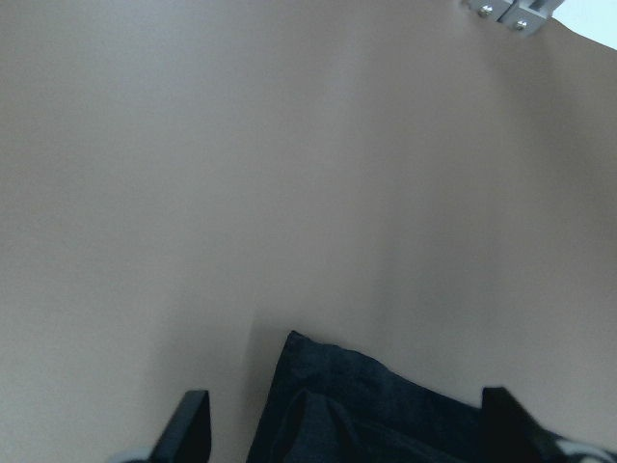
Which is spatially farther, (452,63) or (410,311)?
(452,63)

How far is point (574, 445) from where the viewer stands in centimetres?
28.3

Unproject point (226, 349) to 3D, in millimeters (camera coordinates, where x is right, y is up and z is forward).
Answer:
(-44, -62, 240)

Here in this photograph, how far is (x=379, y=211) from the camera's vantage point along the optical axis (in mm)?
301

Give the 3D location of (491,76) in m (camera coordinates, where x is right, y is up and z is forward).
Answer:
(0.152, 0.132, 0.374)

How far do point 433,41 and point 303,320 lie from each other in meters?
0.26

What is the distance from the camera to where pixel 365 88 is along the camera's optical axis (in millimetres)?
330

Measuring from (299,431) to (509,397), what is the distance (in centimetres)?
13.0

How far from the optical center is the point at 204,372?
0.768ft

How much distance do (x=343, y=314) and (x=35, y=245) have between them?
0.17m

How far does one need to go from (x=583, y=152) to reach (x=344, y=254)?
0.794 feet

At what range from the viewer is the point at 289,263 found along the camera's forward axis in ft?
0.88

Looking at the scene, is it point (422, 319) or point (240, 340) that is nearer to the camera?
point (240, 340)

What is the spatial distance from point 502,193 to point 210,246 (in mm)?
221

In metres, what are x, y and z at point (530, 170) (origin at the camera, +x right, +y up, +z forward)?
(0.175, 0.050, 0.353)

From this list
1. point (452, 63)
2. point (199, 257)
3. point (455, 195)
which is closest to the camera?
point (199, 257)

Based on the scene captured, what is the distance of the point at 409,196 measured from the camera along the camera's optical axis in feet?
1.02

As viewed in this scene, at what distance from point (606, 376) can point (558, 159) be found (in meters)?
0.17

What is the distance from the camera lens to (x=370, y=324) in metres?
0.27

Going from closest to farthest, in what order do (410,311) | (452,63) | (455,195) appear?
(410,311)
(455,195)
(452,63)

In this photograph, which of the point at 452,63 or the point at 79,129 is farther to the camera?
the point at 452,63

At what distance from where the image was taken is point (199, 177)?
27.0 cm

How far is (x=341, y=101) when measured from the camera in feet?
1.05
